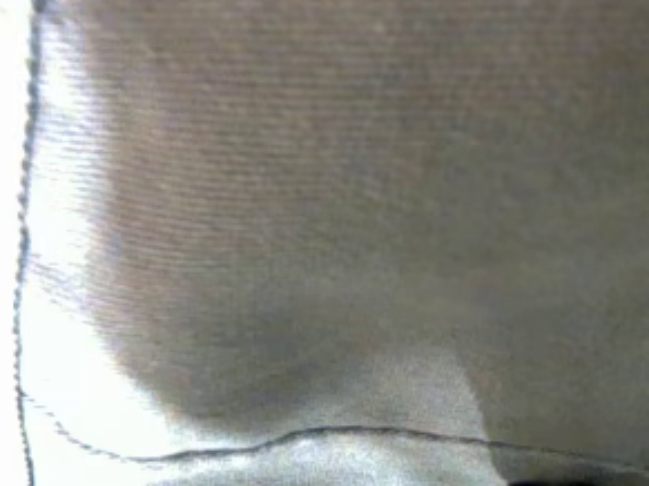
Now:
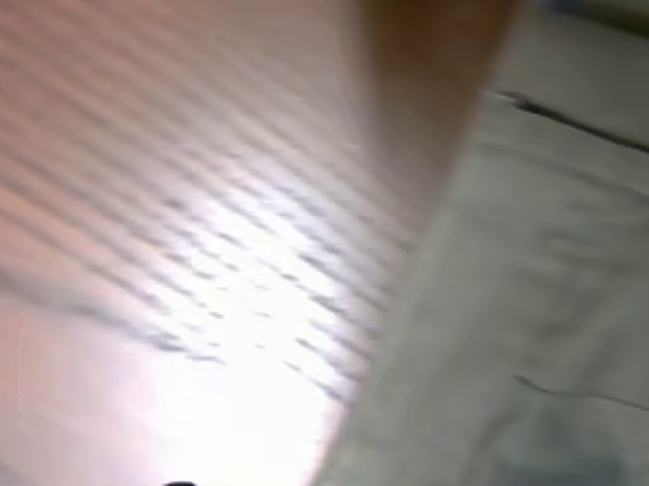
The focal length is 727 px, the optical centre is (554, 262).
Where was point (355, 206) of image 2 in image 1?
out of view
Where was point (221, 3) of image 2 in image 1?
out of view
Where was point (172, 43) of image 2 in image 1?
out of view
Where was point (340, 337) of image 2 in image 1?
out of view
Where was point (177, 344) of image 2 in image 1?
out of view
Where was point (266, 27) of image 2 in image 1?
out of view
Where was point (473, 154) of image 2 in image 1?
out of view
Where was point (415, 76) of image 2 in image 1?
out of view
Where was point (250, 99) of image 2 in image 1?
out of view
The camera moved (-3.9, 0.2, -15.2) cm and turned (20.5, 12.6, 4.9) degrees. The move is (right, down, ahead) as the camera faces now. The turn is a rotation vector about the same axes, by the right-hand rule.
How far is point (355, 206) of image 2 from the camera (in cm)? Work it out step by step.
Match in image 1: out of view, so can't triangulate
Depth ≈ 18.6 cm
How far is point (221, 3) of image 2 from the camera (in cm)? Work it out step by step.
Match in image 1: out of view, so can't triangulate
Depth ≈ 16.4 cm
